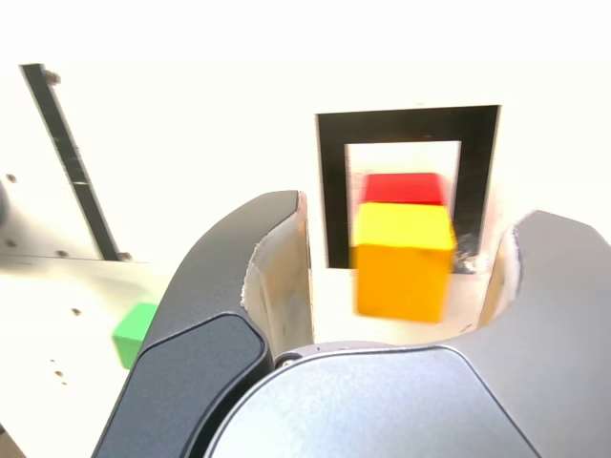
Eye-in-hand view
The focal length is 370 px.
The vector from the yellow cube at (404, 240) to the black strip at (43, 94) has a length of 25 cm.
